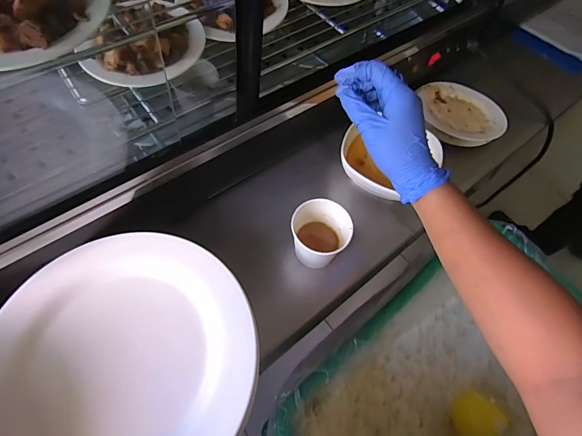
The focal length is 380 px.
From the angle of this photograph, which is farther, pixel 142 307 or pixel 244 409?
pixel 142 307

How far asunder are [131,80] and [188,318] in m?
0.268

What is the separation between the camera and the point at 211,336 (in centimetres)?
38.8

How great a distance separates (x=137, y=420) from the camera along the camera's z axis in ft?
1.179

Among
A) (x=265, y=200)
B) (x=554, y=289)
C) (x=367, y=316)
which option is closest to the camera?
(x=554, y=289)

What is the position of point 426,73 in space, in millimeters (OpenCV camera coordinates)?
(232, -250, 637)

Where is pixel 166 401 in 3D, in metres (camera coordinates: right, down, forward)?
(-0.113, 0.164, 0.367)

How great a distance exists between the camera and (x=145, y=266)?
1.346ft

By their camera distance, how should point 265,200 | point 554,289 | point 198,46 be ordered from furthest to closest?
point 265,200, point 198,46, point 554,289

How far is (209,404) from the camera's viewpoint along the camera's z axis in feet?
1.186

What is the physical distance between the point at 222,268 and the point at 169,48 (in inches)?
10.09

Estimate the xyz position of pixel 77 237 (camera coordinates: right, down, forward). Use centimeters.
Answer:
(-24.3, 2.0, 43.7)

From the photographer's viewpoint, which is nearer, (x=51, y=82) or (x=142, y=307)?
(x=142, y=307)

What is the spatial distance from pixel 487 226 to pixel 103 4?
39.3 cm

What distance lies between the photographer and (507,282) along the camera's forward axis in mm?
343

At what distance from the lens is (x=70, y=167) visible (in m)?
0.411

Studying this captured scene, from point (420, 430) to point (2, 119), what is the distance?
80.2cm

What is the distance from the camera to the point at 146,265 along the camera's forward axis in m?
0.411

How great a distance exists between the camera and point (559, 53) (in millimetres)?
751

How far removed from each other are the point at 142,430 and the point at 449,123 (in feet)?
1.913

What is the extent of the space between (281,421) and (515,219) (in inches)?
56.34

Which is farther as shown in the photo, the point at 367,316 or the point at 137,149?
the point at 367,316

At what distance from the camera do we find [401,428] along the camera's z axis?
705mm
